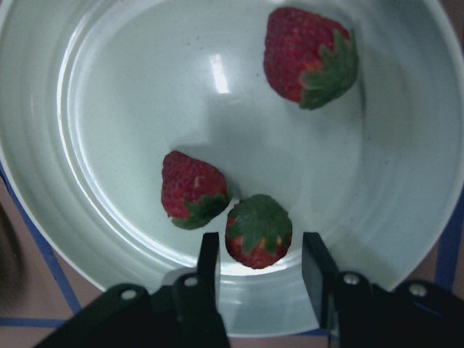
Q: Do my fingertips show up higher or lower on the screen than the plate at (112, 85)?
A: lower
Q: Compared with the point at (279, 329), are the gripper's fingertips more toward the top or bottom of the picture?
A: top
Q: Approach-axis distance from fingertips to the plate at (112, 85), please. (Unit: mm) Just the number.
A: 11
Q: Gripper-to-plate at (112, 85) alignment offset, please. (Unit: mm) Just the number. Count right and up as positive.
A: (-70, 78)
